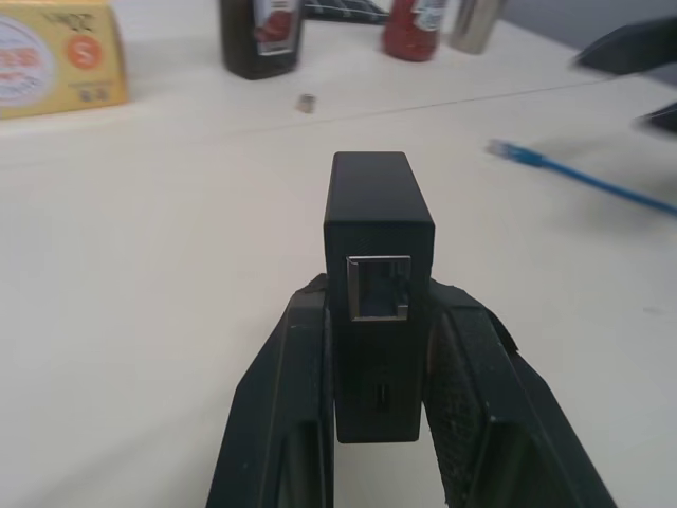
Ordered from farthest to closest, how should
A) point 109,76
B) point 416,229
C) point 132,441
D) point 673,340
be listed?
point 109,76 → point 673,340 → point 132,441 → point 416,229

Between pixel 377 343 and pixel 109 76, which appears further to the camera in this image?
pixel 109 76

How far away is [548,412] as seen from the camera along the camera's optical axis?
0.061 metres

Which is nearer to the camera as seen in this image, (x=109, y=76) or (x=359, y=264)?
(x=359, y=264)

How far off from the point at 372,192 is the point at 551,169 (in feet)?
0.889

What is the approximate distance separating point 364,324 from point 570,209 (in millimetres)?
243

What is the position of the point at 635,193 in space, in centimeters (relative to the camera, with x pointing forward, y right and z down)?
(29.5, 21.3, -4.5)

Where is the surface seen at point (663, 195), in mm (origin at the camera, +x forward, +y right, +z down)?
(303, 240, -44)

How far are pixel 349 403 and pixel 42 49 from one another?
0.268 m

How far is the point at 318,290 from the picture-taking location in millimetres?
88

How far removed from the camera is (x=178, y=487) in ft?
0.380

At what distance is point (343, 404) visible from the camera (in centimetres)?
8.8

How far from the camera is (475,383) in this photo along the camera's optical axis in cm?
6.2

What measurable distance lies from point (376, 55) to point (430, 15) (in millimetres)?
66

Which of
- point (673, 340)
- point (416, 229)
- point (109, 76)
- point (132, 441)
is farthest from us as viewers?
point (109, 76)

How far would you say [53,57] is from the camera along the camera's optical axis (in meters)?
0.239

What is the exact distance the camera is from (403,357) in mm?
81

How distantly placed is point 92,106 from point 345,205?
26.3 cm

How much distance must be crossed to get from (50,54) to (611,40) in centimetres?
32.0

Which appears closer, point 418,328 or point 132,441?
point 418,328

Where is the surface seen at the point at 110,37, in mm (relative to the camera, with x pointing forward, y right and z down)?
(250, -138, -132)

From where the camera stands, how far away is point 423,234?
0.074 m

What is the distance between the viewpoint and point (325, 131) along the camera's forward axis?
0.297 m
